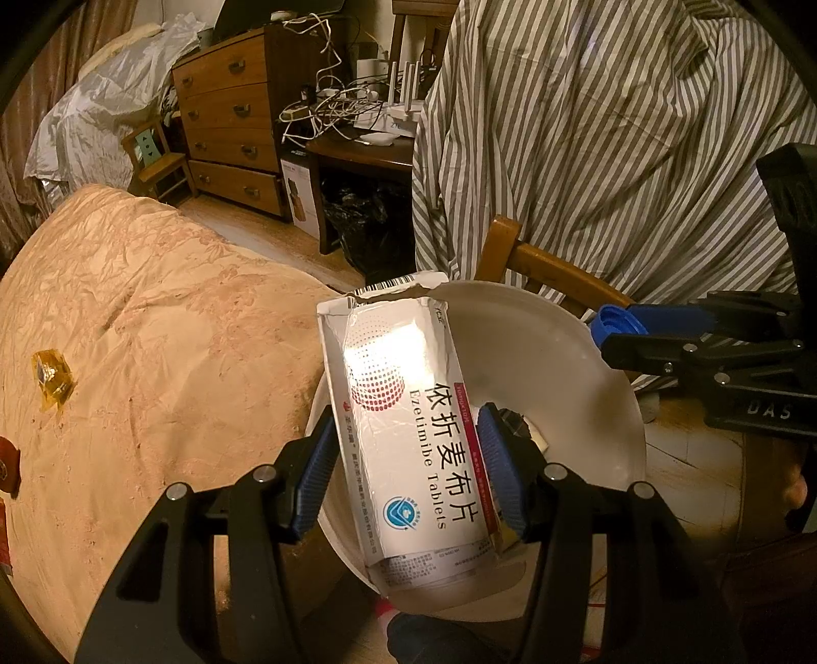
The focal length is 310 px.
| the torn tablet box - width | 0.05 m |
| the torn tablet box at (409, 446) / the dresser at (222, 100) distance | 1.39 m |
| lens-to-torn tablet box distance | 0.10 m |
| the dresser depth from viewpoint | 0.79 m |
